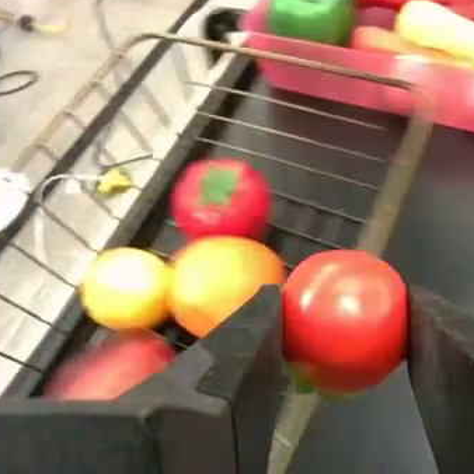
Which direction in the image, down or up, should the green pepper at (313, 3) be moved toward the orange fruit at (125, 283)?
down

Getting the green pepper at (313, 3) to the orange fruit at (125, 283) means moving it which way on screen, right or left?
left

Is the orange fruit at (125, 283) too wide for a 0.1 meters grip?
No

